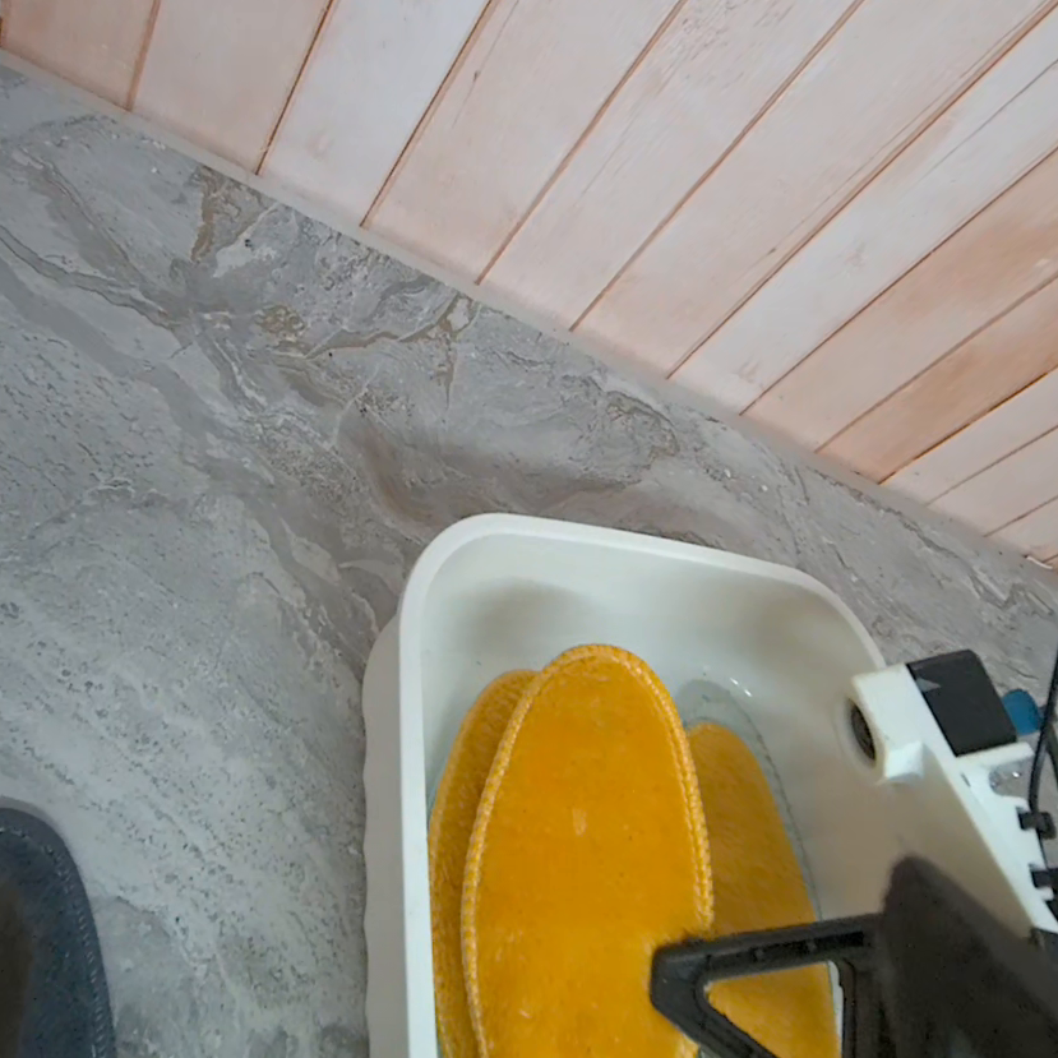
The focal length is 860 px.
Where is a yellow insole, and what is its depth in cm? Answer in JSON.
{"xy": [591, 882], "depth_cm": 28.7}
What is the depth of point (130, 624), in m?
0.305
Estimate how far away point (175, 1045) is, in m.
0.254
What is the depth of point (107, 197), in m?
0.388
